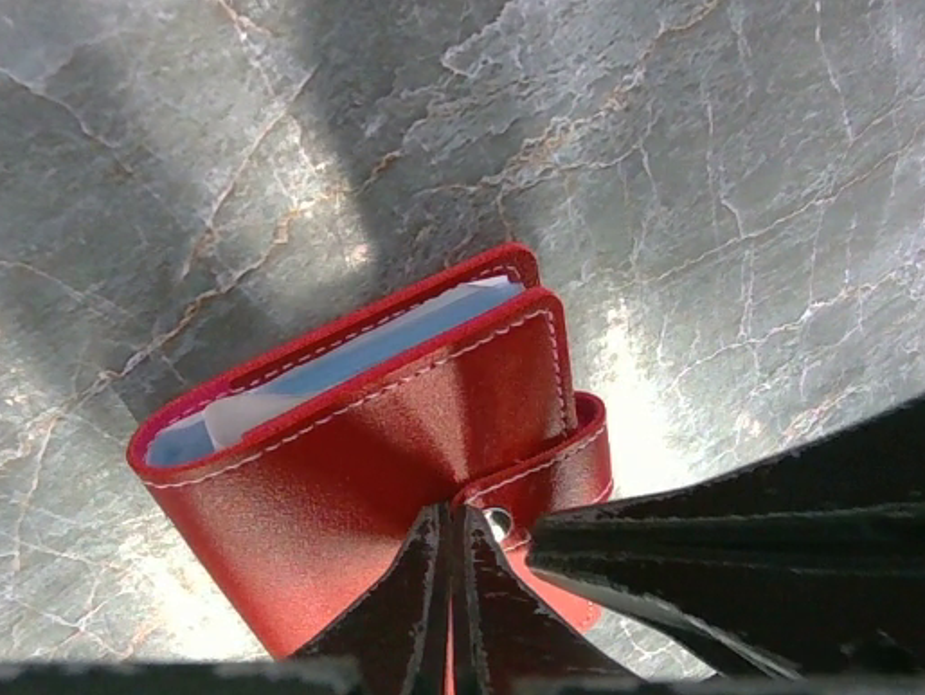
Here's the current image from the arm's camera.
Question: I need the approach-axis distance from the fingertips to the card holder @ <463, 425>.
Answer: The card holder @ <463, 425> lies ahead of the gripper tips, along the gripper axis, by 0.3 in.

